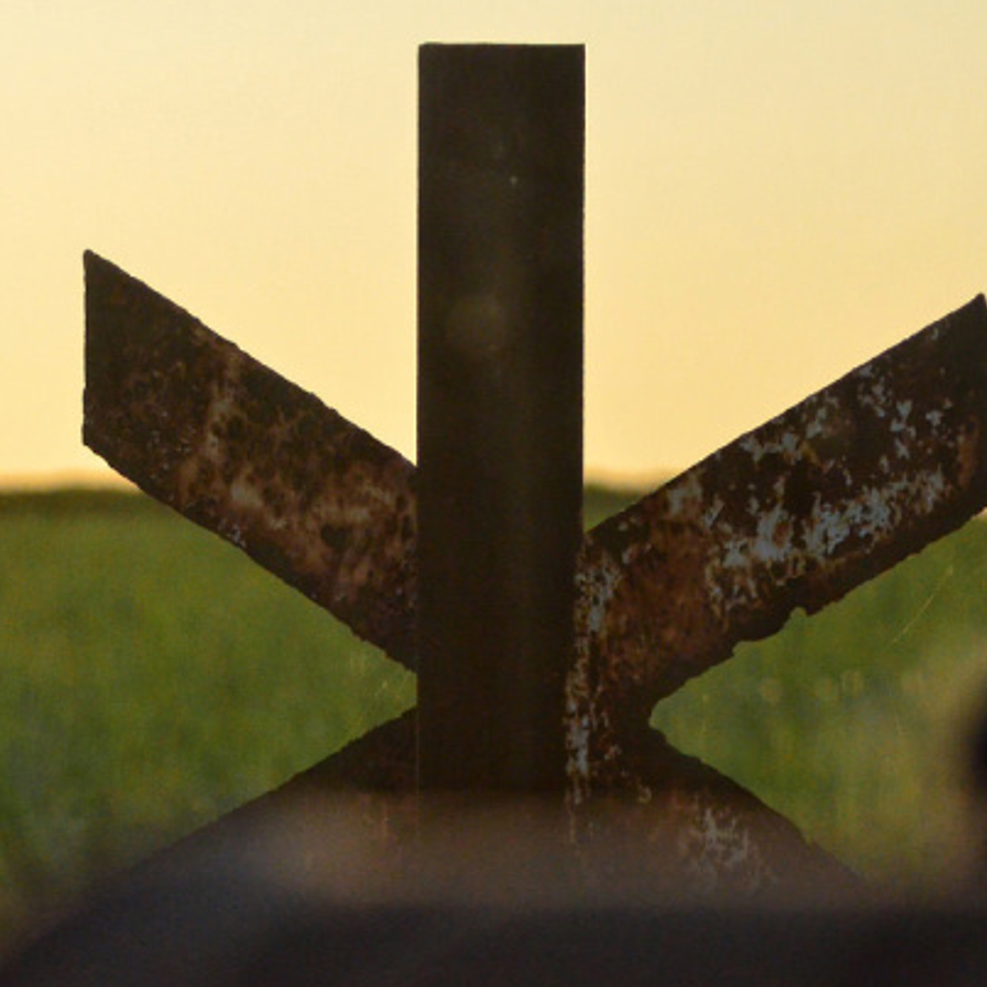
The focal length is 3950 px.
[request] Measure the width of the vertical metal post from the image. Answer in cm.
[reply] approx. 19 centimetres
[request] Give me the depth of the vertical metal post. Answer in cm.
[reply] approx. 455 centimetres
